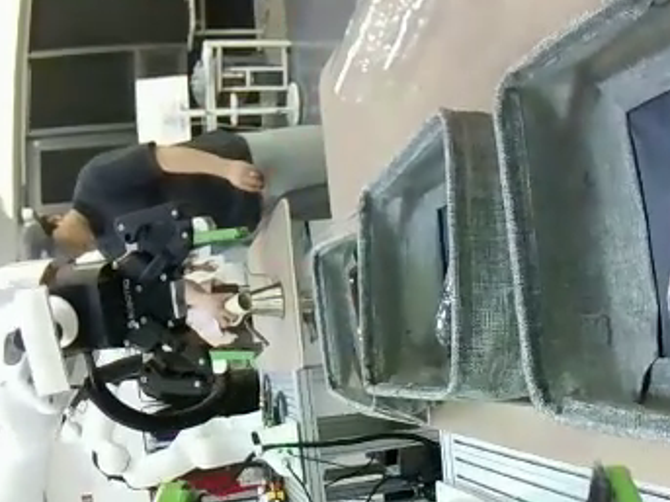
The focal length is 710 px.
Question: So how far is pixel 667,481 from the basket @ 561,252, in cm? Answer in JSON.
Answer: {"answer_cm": 17}

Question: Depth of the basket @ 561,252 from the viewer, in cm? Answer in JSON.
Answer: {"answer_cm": 45}

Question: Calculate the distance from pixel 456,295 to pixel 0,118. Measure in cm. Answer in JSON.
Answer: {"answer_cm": 611}

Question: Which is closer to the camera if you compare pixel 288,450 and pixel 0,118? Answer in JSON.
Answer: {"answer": "pixel 288,450"}

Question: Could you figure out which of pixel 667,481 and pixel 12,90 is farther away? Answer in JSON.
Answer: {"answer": "pixel 12,90"}

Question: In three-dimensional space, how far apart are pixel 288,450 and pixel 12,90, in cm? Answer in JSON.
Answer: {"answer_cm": 479}

